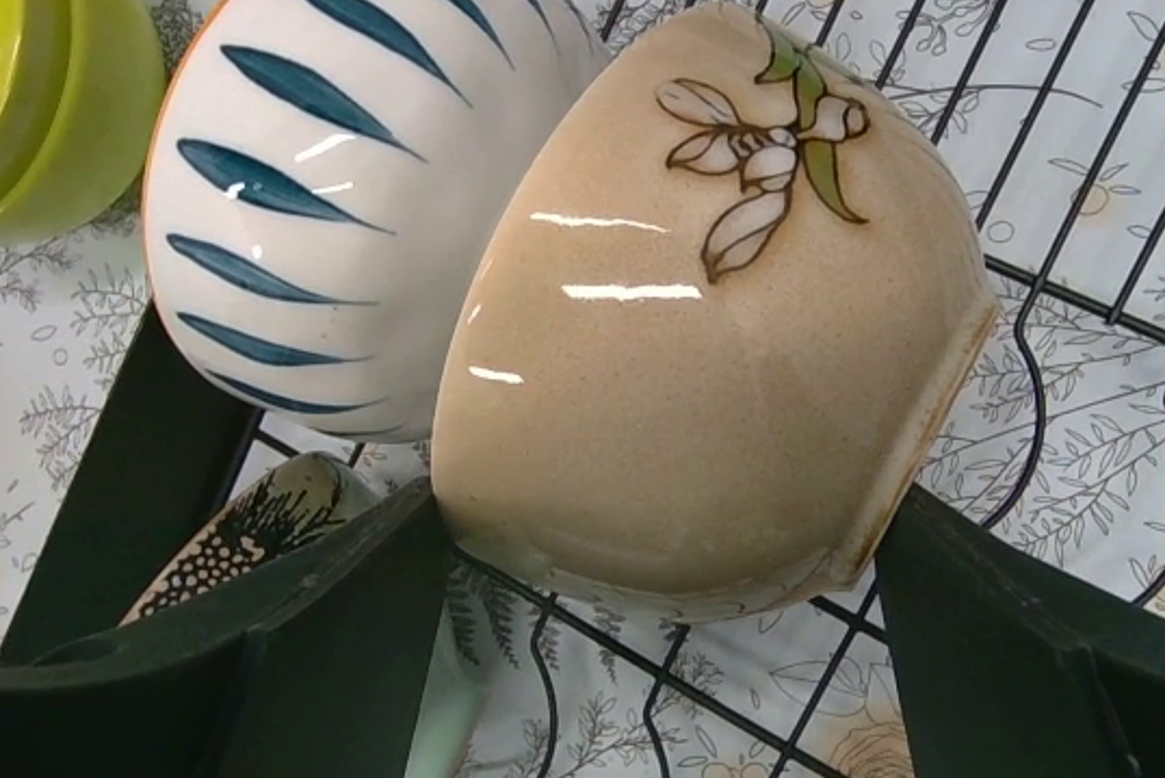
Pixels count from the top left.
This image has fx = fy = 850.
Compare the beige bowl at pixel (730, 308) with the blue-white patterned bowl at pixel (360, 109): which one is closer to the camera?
Looks like the beige bowl.

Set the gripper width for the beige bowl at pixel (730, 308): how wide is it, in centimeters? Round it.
My estimate is 7 cm.

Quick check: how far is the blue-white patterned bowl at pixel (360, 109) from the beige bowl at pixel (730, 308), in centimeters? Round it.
Just about 7 cm.

